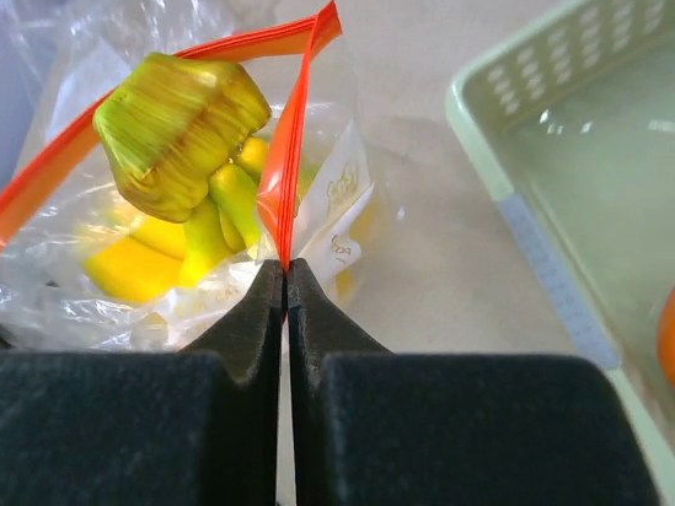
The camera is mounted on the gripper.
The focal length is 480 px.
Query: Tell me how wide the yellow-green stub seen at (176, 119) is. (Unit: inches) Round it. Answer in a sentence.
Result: The width across the yellow-green stub seen at (176, 119) works out to 2 in.
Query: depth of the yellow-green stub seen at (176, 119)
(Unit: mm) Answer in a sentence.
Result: The depth of the yellow-green stub seen at (176, 119) is 149 mm.
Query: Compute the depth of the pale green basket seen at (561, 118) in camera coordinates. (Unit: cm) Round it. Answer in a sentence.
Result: From the viewpoint of this photo, the pale green basket seen at (561, 118) is 28 cm away.
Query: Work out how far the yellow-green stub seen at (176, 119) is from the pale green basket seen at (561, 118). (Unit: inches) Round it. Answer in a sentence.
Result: Going straight from the yellow-green stub seen at (176, 119) to the pale green basket seen at (561, 118) covers 9 in.
